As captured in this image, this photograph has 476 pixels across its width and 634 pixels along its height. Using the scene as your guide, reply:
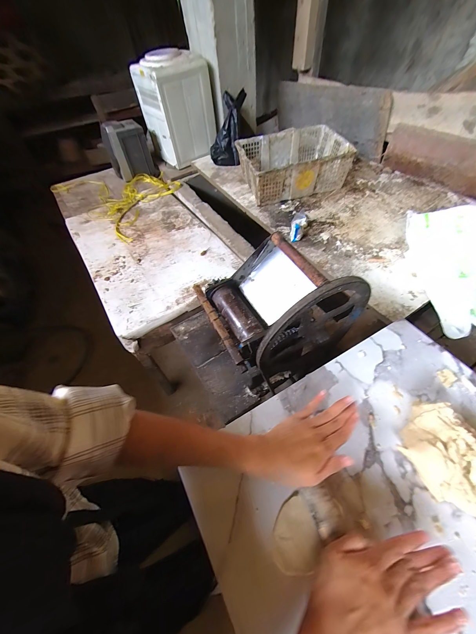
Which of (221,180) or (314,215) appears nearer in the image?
(314,215)

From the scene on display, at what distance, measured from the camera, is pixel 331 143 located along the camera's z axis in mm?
1190

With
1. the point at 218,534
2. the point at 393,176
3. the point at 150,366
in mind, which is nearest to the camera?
the point at 218,534

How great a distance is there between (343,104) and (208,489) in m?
1.768

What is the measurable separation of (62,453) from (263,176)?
1.098 metres

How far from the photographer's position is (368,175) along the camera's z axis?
48.13 inches

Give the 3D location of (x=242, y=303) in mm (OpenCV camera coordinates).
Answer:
(9, -31, 535)

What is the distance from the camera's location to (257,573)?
0.292 m

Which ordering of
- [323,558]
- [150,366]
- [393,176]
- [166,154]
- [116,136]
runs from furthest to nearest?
[166,154], [116,136], [393,176], [150,366], [323,558]

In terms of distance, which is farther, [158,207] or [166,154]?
[166,154]

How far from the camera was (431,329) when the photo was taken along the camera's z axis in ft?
2.797

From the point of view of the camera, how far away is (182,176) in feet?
4.650

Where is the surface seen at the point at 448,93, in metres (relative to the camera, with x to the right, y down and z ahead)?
(0.830, -0.883, 0.955)

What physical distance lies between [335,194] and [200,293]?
961 mm

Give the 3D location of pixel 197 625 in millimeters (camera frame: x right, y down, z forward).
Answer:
(-130, 991, 777)

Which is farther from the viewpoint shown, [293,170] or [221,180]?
[221,180]

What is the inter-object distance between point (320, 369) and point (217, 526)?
0.923 ft

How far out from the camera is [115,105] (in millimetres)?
2108

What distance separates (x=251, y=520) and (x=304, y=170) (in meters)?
1.188

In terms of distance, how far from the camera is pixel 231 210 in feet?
5.239

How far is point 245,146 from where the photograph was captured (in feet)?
3.905

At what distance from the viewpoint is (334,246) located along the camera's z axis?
945 millimetres

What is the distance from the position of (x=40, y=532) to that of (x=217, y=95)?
5.921 feet
